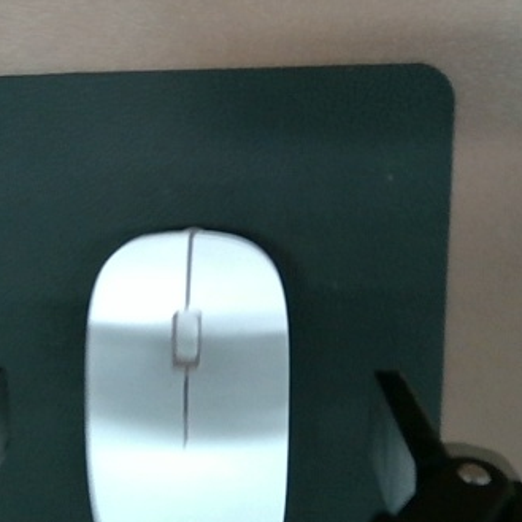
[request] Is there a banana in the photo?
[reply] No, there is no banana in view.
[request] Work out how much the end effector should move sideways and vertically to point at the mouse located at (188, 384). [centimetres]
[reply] Correction is 0.0cm to the left and 0.4cm up.
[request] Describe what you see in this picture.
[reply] A white computer mouse rests on a dark mat with a rounded corner, which lies on a tan surface, and part of a black gripper shows at the lower right.
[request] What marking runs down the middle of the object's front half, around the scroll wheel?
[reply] A thin dark line
